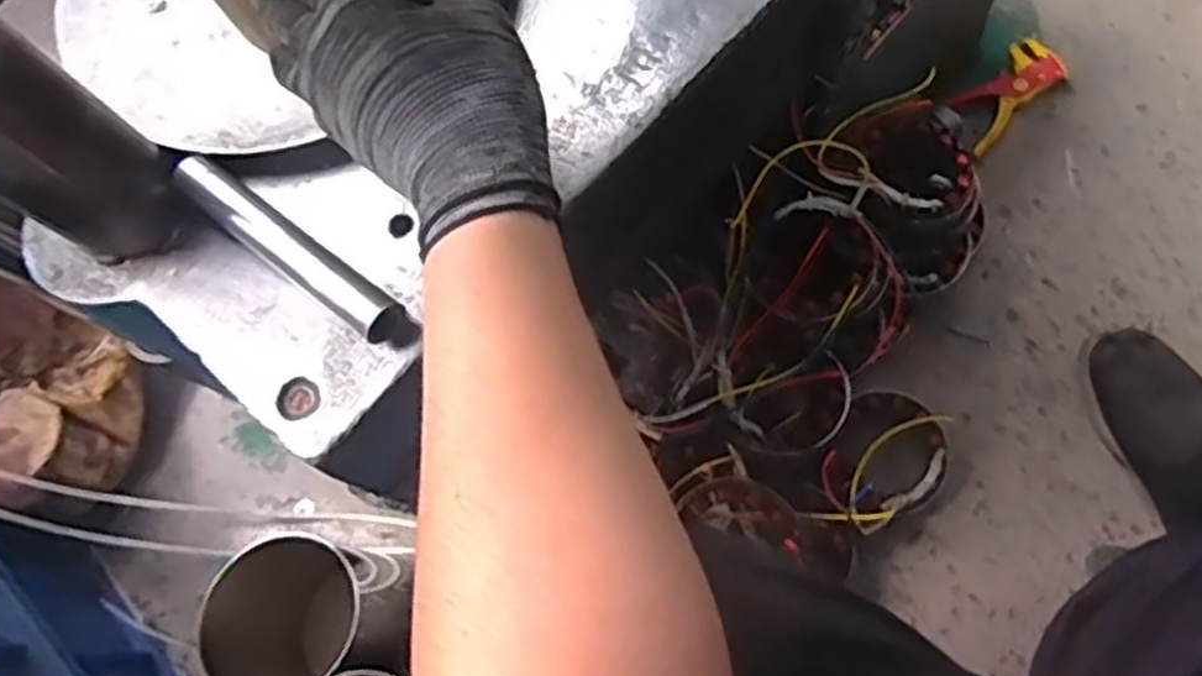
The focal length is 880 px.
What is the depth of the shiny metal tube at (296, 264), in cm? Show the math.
Endpoints: (174, 162), (412, 345)
Actual size ≈ 15.6 cm
Apparent size = sqrt((412 - 174)^2 + (345 - 162)^2) = 300 px
Distance from the camera = focal length * actual size / apparent size = 880 * 15.6 / 300 = 45.8 cm
